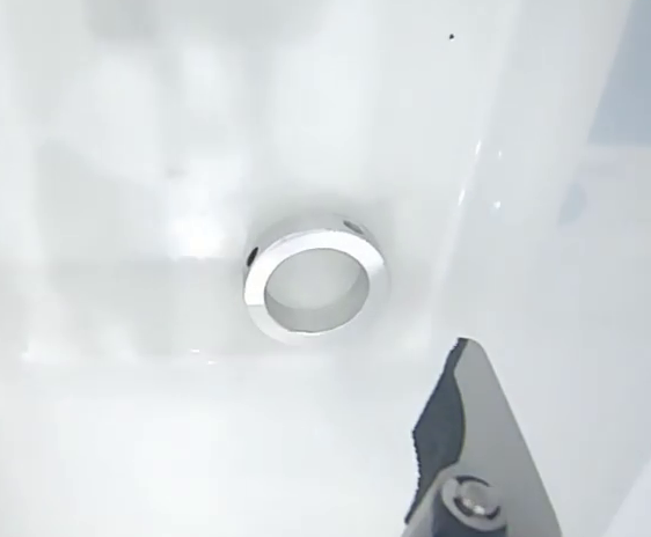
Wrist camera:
**Question:** How far is the spot at pixel <489, 515> from where the picture was taken?
[A] 8 cm
[B] 1 cm
[C] 4 cm
[D] 2 cm
**Answer:** A

**Question:** Find the distance between the spot at pixel <153, 484> and the camera.
[A] 26 cm
[B] 14 cm
**Answer:** A

**Question:** Which is at a greater distance from the camera, the spot at pixel <160, 140> or the spot at pixel <602, 353>?
[A] the spot at pixel <602, 353>
[B] the spot at pixel <160, 140>
**Answer:** A

**Question:** Is the spot at pixel <146, 208> further away from the camera than the spot at pixel <641, 339>?
[A] Yes
[B] No
**Answer:** B

**Question:** what depth is the spot at pixel <155, 107> at
[A] 17 cm
[B] 35 cm
**Answer:** A

**Question:** Give an estimate of the distance between the spot at pixel <155, 107> and the spot at pixel <641, 339>.
[A] 11 cm
[B] 21 cm
**Answer:** B

